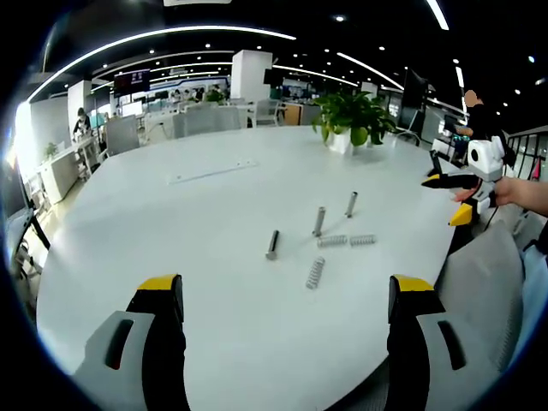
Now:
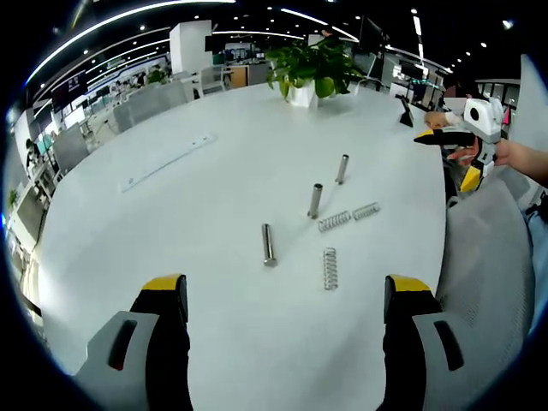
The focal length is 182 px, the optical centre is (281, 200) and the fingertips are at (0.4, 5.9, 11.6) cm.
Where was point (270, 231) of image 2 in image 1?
[278, 237]
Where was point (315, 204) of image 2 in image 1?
[319, 224]
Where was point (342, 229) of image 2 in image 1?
[337, 249]
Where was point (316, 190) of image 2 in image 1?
[320, 212]
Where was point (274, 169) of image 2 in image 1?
[298, 197]
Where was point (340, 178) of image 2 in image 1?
[349, 212]
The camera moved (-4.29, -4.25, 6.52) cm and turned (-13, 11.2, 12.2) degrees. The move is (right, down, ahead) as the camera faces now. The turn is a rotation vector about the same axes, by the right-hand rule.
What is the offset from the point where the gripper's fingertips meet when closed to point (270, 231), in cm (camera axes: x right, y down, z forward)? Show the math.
Same point in image 1: (278, 237)
Lens distortion: small
With the camera's turn undone = (278, 237) rotated by (13, -11.2, -12.2) degrees = (246, 199)
Shift in y = 199 - 231 = -32 px
Pixels from centre = 199 - 200 = -1 px
Depth = (focal length × move down - pixels from centre × move ahead) / shift = (182 × (-4.25) - (-1) × 6.52) / (-32) = (-773.5 - (-6.52)) / (-32) = -766.98 / (-32) = 24.0 cm
Right of the camera = (x - centre x) × depth / focal length = (270 - 281) × 24.0 / 182 = -1.5 cm
Down from the camera = (y - centre y) × depth / focal length = (231 - 200) × 24.0 / 182 = 4.1 cm
Offset = (right, down, depth) - fingertips = (-1.5, 4.1, 24.0) - (0.4, 5.9, 11.6) = (-1.9, -1.8, 12.4) cm
Between the fingers? no
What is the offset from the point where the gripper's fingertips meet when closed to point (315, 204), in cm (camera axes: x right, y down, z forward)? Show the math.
Same point in image 1: (319, 224)
Lens distortion: small
With the camera's turn undone = (319, 224) rotated by (13, -11.2, -12.2) degrees = (283, 178)
Shift in x = 283 - 315 = -32 px
Pixels from centre = 283 - 281 = 2 px
Depth = (focal length × move right - pixels from centre × move ahead) / shift = (182 × (-4.29) - 2 × 6.52) / (-32) = (-780.78 - 13.04) / (-32) = -793.82 / (-32) = 24.8 cm
Right of the camera = (x - centre x) × depth / focal length = (315 - 281) × 24.8 / 182 = 4.6 cm
Down from the camera = (y - centre y) × depth / focal length = (204 - 200) × 24.8 / 182 = 0.5 cm
Offset = (right, down, depth) - fingertips = (4.6, 0.5, 24.8) - (0.4, 5.9, 11.6) = (4.2, -5.4, 13.2) cm
Between the fingers? no
